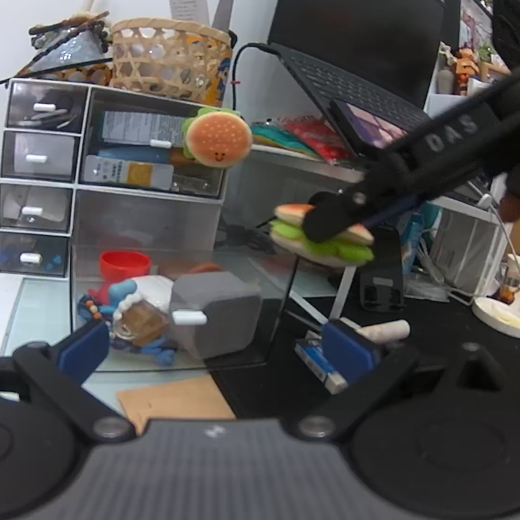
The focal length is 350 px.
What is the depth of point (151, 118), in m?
0.305
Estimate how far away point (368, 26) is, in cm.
43.3
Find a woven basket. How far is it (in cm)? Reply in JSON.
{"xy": [166, 57], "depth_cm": 27.2}
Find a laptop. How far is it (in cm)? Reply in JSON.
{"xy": [355, 31], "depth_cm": 43.1}
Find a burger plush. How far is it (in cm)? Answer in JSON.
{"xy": [216, 138], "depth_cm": 29.6}
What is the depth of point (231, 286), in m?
0.212
